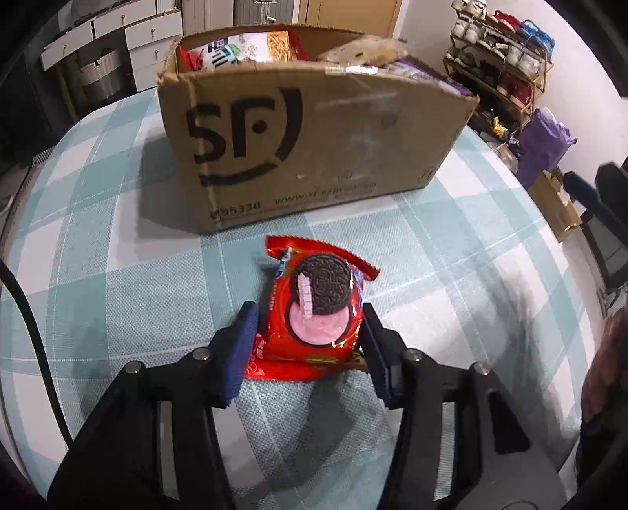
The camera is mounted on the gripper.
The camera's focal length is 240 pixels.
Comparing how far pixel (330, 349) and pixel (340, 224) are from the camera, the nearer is pixel (330, 349).
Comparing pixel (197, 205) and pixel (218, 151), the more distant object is pixel (197, 205).
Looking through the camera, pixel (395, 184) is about seventeen centimetres away.
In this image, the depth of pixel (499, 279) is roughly sixteen centimetres.
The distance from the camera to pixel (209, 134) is nine centimetres.
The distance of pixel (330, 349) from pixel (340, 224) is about nine centimetres.
